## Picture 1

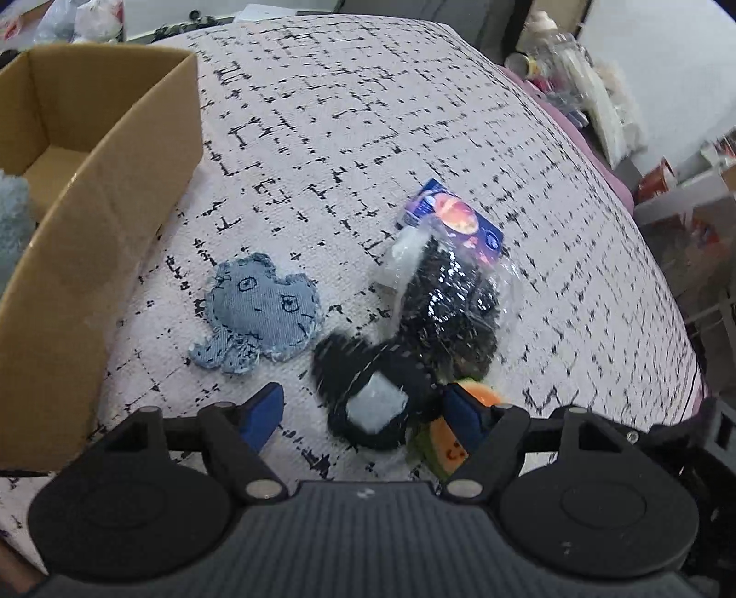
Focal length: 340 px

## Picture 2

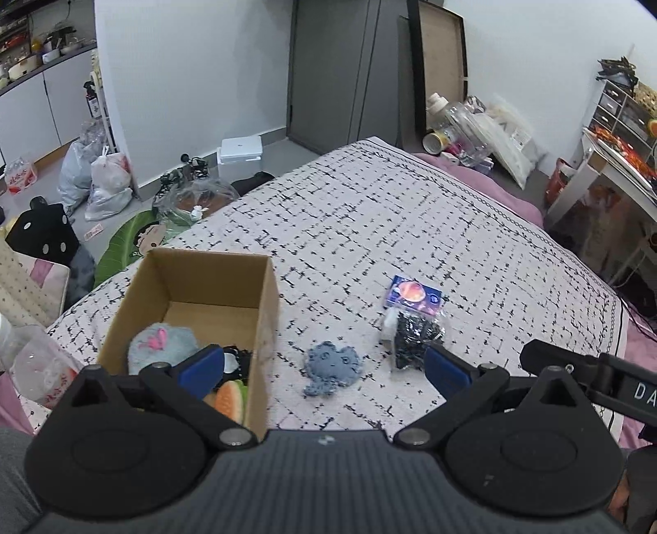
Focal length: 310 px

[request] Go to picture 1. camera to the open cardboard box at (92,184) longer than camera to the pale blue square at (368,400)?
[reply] No
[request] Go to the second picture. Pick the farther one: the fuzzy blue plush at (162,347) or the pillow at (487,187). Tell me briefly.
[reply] The pillow sits farther back.
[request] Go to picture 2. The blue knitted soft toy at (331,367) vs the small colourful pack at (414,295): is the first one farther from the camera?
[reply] No
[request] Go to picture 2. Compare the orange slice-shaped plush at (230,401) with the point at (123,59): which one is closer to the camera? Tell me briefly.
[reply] The orange slice-shaped plush at (230,401), I think.
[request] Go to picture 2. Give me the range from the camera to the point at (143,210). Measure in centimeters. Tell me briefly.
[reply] Approximately 115.8 centimetres.
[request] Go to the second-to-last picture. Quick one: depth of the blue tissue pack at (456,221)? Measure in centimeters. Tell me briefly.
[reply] 22.0 centimetres.
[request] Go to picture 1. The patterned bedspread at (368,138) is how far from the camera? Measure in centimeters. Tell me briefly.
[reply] 25.5 centimetres or so.
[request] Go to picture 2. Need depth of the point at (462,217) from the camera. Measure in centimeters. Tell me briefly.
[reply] 52.9 centimetres, roughly.
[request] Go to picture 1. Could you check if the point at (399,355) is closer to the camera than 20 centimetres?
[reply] Yes
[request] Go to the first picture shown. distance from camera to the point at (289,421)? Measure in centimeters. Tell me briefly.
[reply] Its depth is about 15.6 centimetres.
